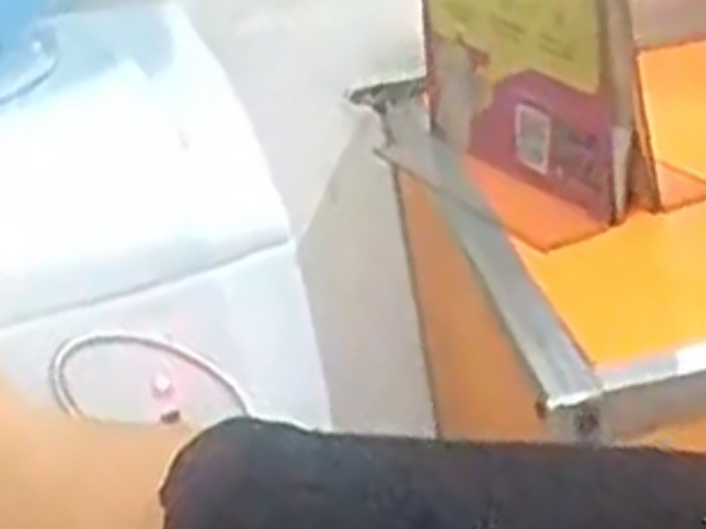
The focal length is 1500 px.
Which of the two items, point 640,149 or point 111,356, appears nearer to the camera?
point 111,356

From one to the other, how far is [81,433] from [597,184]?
23.2 centimetres

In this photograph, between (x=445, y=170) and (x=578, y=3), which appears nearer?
(x=578, y=3)

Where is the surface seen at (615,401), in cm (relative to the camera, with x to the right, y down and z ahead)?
(7.5, 3.9, 42.9)

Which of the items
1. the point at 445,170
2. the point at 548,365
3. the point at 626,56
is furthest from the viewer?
the point at 445,170

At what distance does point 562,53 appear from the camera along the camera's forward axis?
53.4 cm

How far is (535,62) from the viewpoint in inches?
21.87

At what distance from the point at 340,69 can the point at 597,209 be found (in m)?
0.265

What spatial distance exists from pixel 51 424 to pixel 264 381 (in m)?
0.097

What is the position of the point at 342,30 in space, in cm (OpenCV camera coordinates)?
(-0.5, -11.9, 76.4)

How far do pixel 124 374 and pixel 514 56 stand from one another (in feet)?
0.654

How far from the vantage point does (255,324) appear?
47.7 centimetres

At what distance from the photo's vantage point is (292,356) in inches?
19.09

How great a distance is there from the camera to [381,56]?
2.504 feet

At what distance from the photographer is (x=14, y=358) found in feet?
1.524

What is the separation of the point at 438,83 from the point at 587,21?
128mm

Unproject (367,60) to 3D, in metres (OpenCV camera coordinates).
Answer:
(0.008, -0.105, 0.771)

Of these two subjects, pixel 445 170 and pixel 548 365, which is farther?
pixel 445 170

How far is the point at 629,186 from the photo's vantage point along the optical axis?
21.39 inches

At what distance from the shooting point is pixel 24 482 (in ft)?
1.306

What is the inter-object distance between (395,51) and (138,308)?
32.1cm

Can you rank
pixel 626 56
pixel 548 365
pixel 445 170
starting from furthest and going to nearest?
pixel 445 170, pixel 626 56, pixel 548 365

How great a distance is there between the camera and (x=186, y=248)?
1.532 ft
